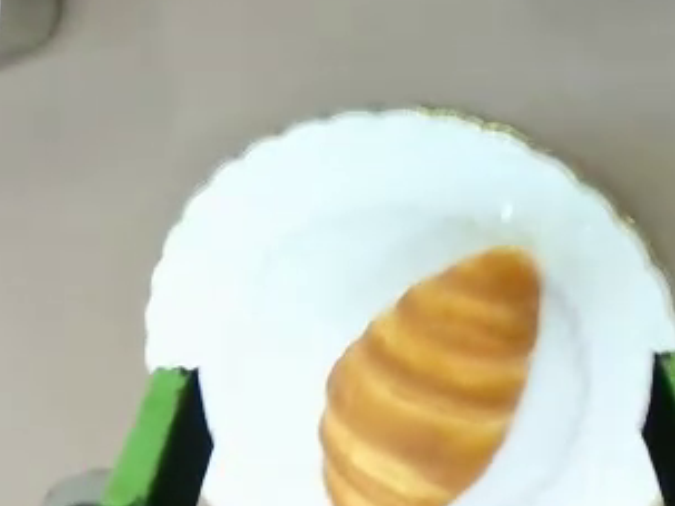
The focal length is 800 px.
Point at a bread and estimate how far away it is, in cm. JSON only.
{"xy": [422, 393], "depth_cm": 27.3}
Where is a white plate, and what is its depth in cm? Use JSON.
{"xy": [348, 208], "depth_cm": 30.3}
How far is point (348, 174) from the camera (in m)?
0.30
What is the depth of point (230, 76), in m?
0.32
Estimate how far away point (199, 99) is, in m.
0.32
